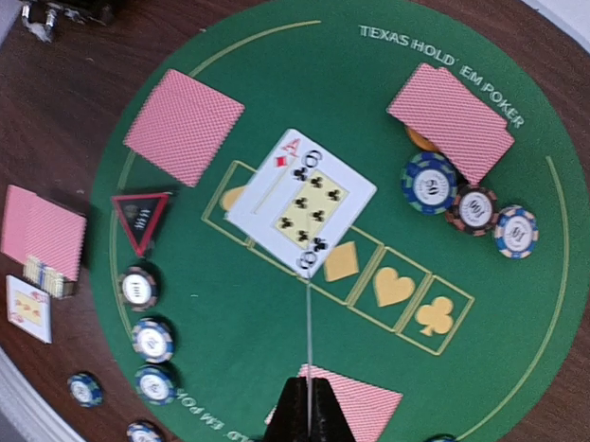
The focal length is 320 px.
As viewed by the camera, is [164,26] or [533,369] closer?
[533,369]

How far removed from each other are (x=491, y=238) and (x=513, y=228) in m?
0.022

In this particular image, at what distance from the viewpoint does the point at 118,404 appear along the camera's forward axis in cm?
27.0

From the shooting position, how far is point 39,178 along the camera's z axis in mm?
286

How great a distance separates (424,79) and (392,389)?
25.9cm

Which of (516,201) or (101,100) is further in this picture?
(101,100)

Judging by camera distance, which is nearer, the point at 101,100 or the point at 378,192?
the point at 378,192

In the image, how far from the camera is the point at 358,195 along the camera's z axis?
0.241 metres

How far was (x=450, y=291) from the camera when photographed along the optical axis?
0.757 ft

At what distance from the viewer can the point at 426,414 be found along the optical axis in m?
0.230

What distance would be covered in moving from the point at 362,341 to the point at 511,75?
0.885 feet

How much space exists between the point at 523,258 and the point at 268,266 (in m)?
0.214

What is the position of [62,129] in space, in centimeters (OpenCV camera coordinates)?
(-25.7, -10.1, 28.2)

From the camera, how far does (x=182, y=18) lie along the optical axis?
0.266m

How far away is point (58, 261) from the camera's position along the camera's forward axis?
25.7cm

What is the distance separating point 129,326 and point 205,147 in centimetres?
18.0

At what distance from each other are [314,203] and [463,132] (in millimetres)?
133

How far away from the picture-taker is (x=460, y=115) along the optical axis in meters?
0.226

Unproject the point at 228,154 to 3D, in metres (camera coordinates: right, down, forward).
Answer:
(-0.054, -0.054, 0.254)

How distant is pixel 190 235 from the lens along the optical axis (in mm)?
257

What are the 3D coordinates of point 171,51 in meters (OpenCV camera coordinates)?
(-0.120, -0.163, 0.266)
